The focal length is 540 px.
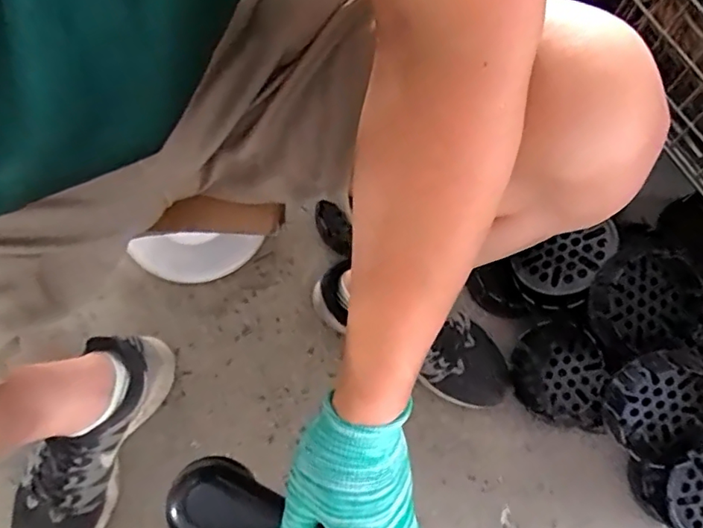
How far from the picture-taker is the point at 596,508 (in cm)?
65.2

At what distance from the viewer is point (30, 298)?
0.44 metres

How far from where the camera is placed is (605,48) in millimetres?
292

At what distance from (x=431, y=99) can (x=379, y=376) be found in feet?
0.54

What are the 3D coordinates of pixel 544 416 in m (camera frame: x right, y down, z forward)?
(0.254, 0.200, 0.682)

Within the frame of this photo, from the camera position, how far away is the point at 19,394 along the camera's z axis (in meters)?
0.52

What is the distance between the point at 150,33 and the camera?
0.29m

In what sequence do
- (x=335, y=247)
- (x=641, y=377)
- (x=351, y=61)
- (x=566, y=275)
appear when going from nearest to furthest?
(x=351, y=61) → (x=641, y=377) → (x=566, y=275) → (x=335, y=247)

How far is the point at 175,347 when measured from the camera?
75.1 cm

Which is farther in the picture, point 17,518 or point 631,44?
point 17,518

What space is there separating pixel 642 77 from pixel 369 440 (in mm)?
273

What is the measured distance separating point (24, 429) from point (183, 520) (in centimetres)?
17.7

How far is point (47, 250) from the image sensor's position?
0.44m

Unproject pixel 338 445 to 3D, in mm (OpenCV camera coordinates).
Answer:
(-8, 120, 354)

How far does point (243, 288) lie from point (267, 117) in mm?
403

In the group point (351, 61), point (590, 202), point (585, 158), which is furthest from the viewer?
point (351, 61)

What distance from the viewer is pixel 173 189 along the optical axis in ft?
1.54

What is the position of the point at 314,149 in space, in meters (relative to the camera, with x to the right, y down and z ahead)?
(-0.026, -0.086, 0.413)

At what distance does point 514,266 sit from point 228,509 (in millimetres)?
455

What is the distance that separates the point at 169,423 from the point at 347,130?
50.8 cm

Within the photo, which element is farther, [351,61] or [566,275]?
[566,275]

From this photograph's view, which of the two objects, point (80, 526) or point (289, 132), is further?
point (80, 526)

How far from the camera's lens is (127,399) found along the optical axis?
64.7cm
